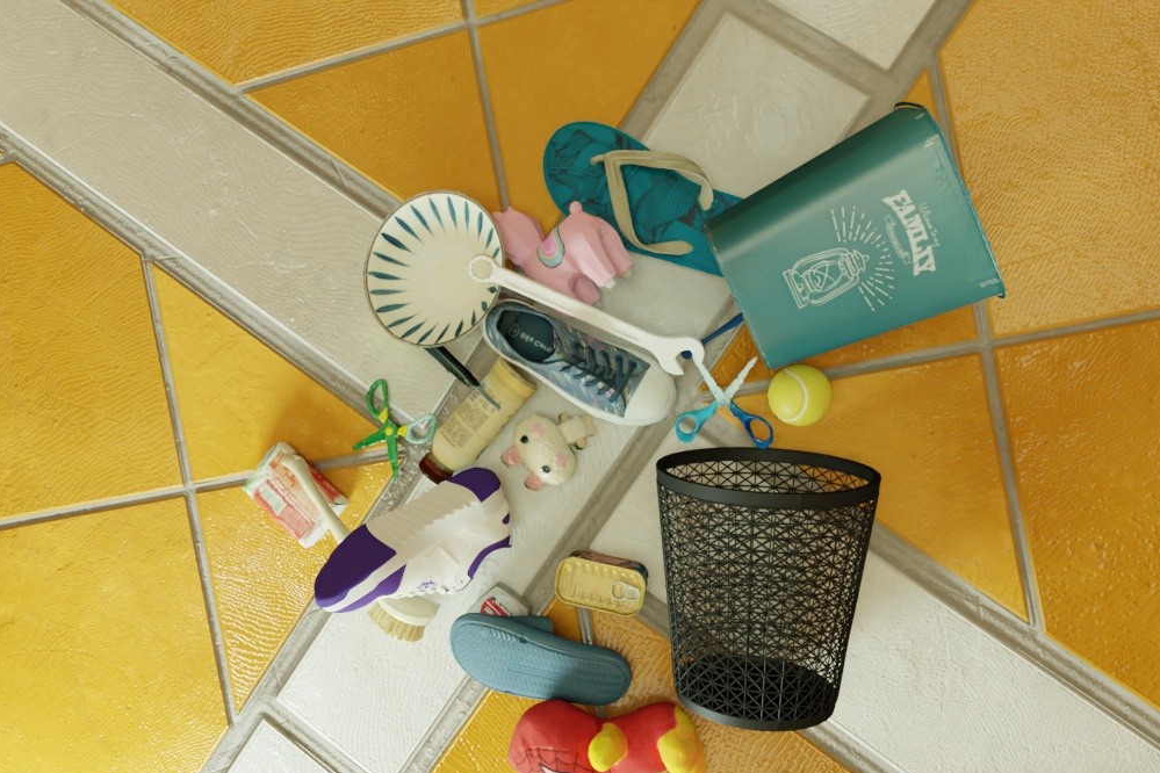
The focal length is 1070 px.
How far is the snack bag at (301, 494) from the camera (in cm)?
129.9
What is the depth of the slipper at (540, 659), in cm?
121.9
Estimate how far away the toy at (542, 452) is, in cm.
121.2
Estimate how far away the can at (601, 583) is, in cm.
119.6
